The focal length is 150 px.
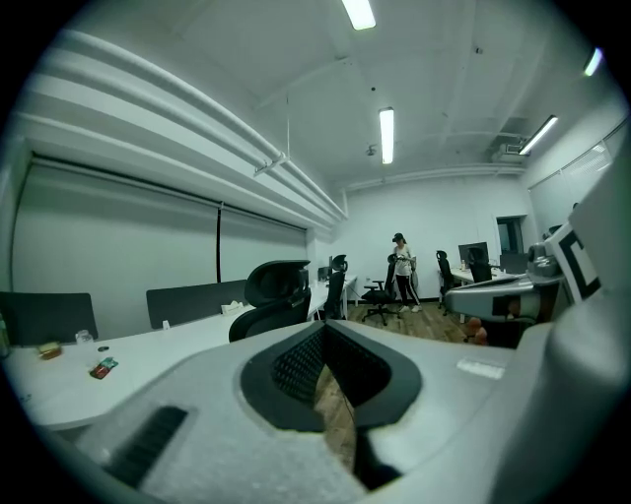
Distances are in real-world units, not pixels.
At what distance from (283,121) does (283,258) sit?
2.007 metres

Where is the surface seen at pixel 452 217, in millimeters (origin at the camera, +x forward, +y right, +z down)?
(2486, 2848, -717)

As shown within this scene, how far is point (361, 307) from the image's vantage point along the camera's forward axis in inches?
116.60

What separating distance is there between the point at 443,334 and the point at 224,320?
2.477m

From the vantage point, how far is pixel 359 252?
322.0 cm

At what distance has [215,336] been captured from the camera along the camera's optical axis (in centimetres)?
63.8

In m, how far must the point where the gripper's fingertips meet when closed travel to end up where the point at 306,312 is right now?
0.736

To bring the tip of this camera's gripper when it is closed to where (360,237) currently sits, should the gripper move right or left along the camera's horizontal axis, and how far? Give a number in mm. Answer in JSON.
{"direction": "right", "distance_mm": 949}

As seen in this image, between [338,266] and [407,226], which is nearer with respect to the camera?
[338,266]

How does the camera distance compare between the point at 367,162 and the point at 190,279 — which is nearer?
the point at 190,279

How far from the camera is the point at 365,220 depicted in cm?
321.9

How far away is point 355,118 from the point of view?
1735mm

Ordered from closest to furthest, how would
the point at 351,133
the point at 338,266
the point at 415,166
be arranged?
the point at 338,266 → the point at 351,133 → the point at 415,166

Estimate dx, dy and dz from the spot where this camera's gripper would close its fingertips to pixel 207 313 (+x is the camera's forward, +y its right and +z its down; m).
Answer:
(0.747, -0.772, 0.385)

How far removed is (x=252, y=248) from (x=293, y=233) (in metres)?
0.888

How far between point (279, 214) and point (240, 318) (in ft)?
5.569

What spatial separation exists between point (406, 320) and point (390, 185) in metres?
2.799

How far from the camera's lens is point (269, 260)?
1.920 meters

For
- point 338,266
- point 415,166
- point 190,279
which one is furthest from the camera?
point 415,166

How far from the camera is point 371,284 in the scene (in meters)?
3.067

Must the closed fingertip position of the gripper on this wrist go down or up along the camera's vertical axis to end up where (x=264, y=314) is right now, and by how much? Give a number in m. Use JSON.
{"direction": "down", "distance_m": 0.145}

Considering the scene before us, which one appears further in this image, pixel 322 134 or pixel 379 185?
pixel 379 185

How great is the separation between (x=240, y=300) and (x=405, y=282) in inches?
108.62

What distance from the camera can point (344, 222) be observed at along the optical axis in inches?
133.94

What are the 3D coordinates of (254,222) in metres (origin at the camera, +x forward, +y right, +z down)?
(1.737, -0.766, -0.343)

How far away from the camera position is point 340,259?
1.554 meters

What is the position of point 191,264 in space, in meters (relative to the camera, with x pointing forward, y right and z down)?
(1.051, -1.070, 0.116)
